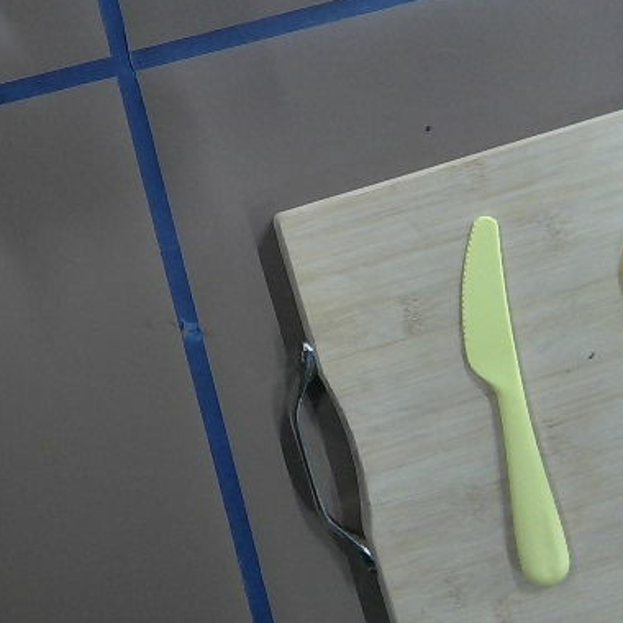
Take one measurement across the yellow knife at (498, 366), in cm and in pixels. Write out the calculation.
Real size ≈ 16.9 cm
Opposite edges: (470, 234), (545, 584)
Size in pixels = √((545 - 470)² + (584 - 234)²) = 358 px
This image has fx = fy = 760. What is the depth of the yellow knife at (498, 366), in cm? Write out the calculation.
Depth = focal length · real size / size in pixels = 760 · 16.9 / 358 = 35.9 cm
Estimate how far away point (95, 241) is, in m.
0.37
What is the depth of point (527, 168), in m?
0.36
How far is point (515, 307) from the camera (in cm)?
36.0
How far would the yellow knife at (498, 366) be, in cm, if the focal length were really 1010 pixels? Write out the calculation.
Depth = focal length · real size / size in pixels = 1010 · 16.9 / 358 = 47.7 cm
